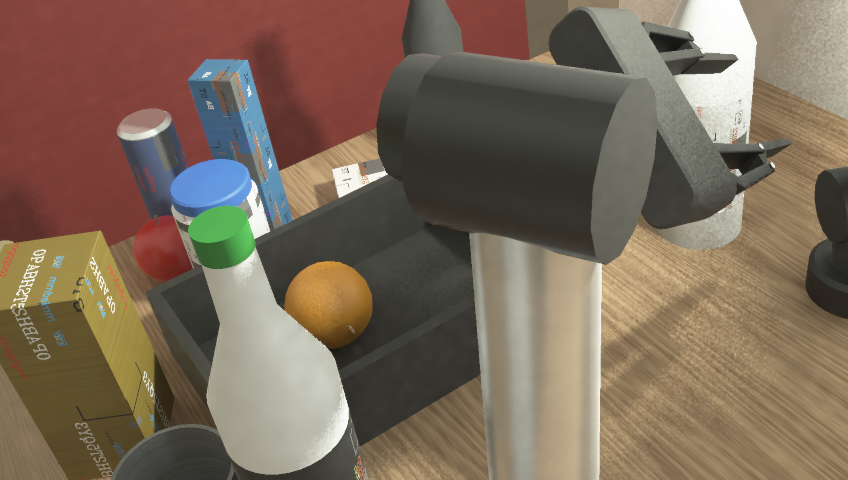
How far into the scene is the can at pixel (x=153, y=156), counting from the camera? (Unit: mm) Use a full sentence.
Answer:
The image puts the can at pixel (x=153, y=156) at a depth of 918 mm.
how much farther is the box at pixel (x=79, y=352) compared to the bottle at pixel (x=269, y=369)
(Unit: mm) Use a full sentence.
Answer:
Depth-wise, the box at pixel (x=79, y=352) exceeds the bottle at pixel (x=269, y=369) by 158 mm.
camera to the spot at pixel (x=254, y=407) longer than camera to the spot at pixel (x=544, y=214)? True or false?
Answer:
true
